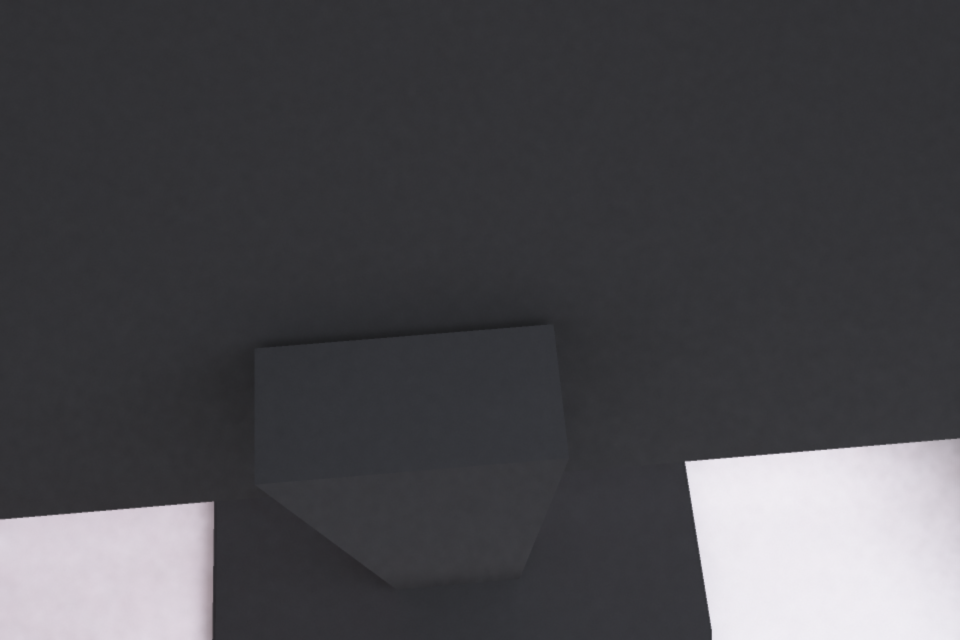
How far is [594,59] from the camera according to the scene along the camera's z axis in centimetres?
9.8

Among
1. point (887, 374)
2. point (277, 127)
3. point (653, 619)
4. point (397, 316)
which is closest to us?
point (277, 127)

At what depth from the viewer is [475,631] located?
1.345 ft

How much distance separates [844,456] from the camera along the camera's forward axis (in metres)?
0.445

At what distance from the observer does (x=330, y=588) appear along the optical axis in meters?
0.417

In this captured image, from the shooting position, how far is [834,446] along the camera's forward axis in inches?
12.64

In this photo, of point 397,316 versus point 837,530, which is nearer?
point 397,316

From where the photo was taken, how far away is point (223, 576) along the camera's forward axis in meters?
0.419

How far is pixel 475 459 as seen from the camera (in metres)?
0.163

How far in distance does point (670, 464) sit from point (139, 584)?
25.1 cm

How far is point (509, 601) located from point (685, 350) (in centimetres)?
24.7

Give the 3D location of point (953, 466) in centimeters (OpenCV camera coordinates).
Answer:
(22.5, 7.0, 44.3)

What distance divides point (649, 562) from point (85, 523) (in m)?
0.262

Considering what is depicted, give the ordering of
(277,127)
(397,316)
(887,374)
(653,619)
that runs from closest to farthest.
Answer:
1. (277,127)
2. (397,316)
3. (887,374)
4. (653,619)

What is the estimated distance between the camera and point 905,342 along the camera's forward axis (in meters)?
0.208

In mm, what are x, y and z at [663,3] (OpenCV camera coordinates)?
(18, -31, 90)

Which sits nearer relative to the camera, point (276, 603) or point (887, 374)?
point (887, 374)

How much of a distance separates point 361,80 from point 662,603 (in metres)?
0.362

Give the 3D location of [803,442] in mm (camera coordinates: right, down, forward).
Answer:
(107, 41, 309)

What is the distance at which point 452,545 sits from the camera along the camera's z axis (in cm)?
27.3

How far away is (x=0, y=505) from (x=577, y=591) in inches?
9.34

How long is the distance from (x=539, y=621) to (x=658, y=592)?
55 mm
